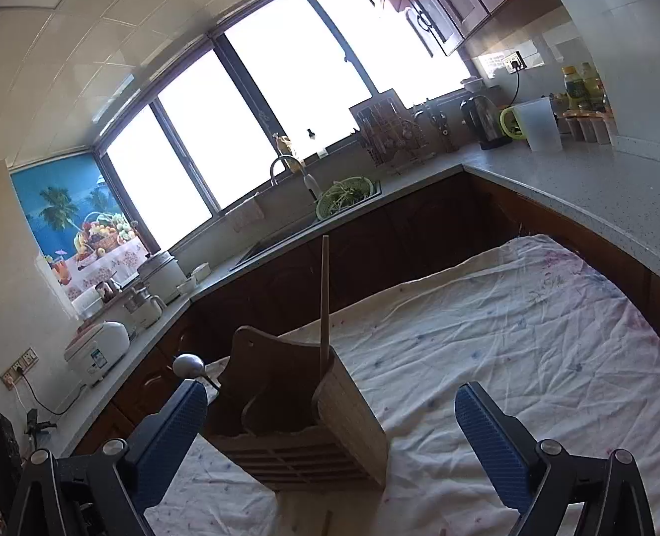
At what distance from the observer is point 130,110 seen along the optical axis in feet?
5.81

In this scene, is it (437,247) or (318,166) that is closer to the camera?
(437,247)

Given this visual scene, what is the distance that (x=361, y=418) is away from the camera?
0.821 feet

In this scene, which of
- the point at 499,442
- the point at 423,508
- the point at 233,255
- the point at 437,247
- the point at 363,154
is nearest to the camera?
the point at 499,442

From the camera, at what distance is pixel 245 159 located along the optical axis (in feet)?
6.29

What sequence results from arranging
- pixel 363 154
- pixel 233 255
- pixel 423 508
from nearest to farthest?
pixel 423 508, pixel 363 154, pixel 233 255

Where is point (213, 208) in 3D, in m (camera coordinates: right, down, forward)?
(-0.821, -0.432, 2.048)

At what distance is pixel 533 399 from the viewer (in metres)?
0.23

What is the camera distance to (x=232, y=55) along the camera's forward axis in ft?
5.31

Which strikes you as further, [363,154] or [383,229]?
[363,154]

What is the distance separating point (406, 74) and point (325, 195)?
95.1 centimetres

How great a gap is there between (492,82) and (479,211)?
971mm

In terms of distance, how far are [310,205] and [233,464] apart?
60.19 inches

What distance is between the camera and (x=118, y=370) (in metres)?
1.01

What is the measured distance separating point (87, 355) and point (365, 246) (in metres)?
1.31

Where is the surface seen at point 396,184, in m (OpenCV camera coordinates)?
(0.280, -0.359, 1.249)

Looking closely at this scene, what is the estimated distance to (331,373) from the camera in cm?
23.4

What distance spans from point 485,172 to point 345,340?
68.1 centimetres

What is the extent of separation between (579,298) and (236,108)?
2.08 meters

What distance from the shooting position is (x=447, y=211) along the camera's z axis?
45.10 inches

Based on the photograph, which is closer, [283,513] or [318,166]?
[283,513]

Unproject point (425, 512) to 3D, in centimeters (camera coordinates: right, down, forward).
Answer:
(8.4, 20.9, 19.2)

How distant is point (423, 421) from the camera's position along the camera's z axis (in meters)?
0.29
